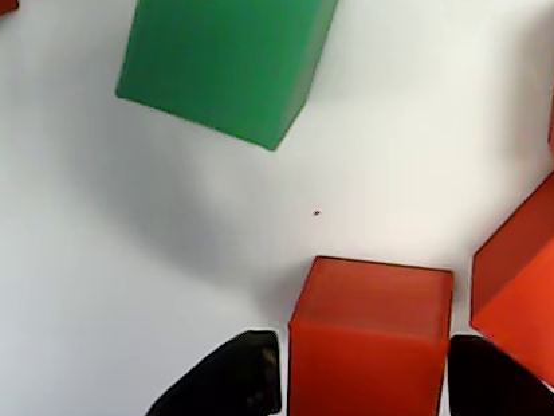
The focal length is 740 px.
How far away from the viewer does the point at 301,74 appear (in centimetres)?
8.5

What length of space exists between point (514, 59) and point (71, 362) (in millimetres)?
95

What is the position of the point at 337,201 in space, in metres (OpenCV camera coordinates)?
(0.009, -0.001, 0.107)

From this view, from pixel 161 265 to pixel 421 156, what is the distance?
46 mm

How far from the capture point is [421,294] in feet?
0.332

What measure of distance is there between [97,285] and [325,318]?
4.7 centimetres

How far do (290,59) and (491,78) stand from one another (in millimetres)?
29

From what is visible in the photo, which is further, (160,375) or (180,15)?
(160,375)

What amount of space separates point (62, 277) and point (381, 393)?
0.202 ft

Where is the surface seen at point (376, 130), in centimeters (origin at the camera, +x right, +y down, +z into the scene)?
(1.4, -1.1, 10.1)

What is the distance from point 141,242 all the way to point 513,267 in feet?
0.194

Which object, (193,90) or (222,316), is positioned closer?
(193,90)

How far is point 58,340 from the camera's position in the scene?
0.432ft

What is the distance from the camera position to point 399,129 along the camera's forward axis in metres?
0.100

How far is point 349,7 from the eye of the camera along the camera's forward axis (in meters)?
0.095

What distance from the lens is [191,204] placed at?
0.372ft

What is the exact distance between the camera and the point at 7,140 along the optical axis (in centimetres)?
11.9

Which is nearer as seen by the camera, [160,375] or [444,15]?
[444,15]

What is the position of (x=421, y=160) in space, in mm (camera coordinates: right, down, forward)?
(20, -7, 101)

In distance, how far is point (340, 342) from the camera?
9.5cm

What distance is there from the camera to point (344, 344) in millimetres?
95
